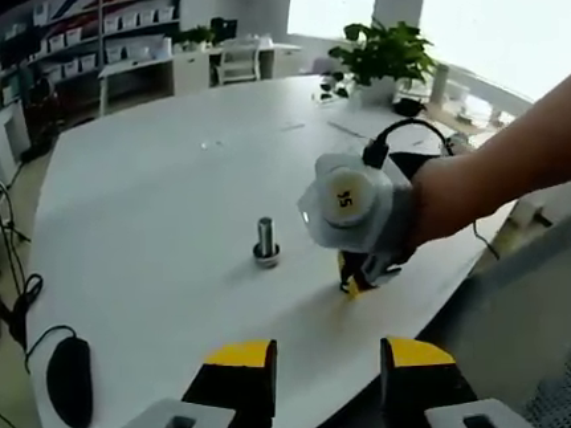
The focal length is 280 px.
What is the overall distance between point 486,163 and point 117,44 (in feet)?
20.413

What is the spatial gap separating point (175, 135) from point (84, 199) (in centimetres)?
31.4

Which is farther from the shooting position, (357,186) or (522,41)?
(522,41)

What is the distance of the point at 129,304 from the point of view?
0.304 m

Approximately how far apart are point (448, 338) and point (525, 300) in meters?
0.108

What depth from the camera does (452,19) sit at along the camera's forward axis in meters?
1.664

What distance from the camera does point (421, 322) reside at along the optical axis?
292 millimetres

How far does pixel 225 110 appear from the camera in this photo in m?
0.860

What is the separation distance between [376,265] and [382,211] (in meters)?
0.086

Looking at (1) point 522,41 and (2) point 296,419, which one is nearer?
(2) point 296,419

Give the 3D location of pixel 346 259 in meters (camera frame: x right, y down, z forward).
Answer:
(0.064, 0.048, 0.290)

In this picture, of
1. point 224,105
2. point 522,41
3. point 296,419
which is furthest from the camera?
point 522,41

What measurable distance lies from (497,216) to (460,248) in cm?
17.1

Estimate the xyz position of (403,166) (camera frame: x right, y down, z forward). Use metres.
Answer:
(0.098, -0.040, 0.216)

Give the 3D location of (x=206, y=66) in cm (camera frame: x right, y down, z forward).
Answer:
(-102.5, -178.3, 300.2)

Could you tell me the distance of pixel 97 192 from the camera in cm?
49.0

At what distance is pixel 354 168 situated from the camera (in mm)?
163

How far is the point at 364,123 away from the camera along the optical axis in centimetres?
80.8

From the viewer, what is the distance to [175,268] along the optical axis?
35.7cm

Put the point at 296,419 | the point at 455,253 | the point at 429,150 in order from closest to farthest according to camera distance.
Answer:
1. the point at 296,419
2. the point at 455,253
3. the point at 429,150

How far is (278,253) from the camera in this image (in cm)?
37.1

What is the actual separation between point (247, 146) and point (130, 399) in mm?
562

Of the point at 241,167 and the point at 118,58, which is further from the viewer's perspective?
the point at 118,58
